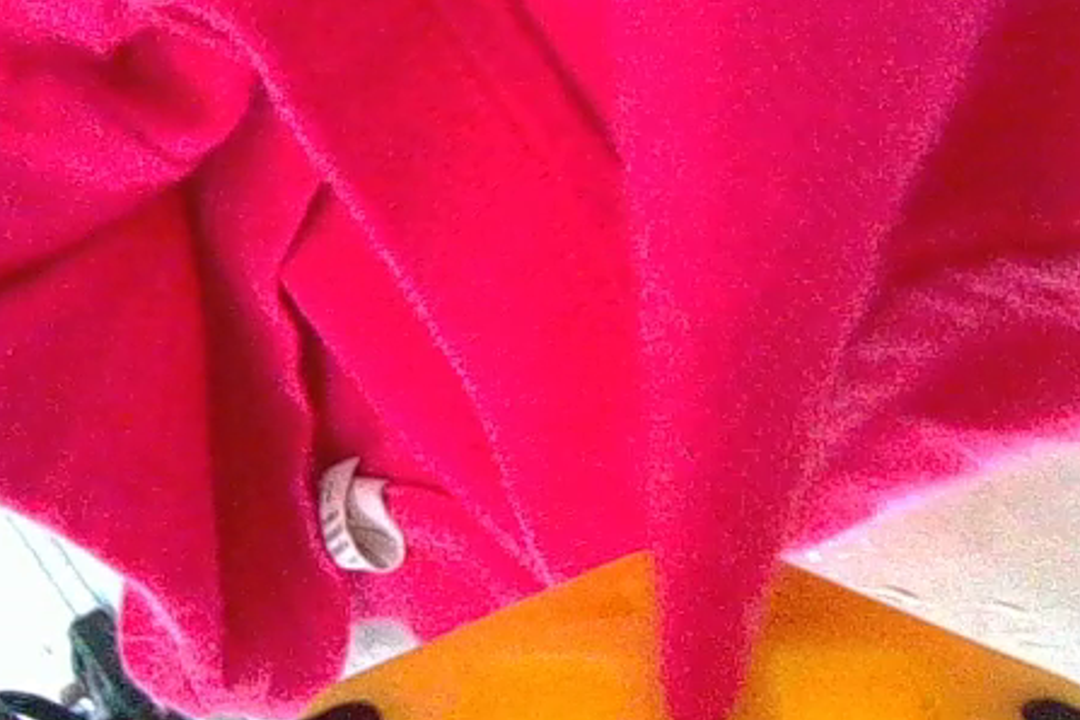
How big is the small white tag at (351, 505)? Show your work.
Real span ~ 1.8 cm
Edges: (338, 465), (374, 570)
Span in the image = sqrt((374 - 338)**2 + (570 - 465)**2) = 111 px
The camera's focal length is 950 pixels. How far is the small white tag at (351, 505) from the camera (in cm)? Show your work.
Depth = focal length * real span / span in the image = 950 * 1.8 / 111 = 15.4 cm
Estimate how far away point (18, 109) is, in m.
0.129
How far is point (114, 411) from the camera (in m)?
0.138
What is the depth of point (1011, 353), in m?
0.093
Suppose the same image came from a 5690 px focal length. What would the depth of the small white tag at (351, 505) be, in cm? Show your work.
Depth = focal length * real span / span in the image = 5690 * 1.8 / 111 = 92.3 cm
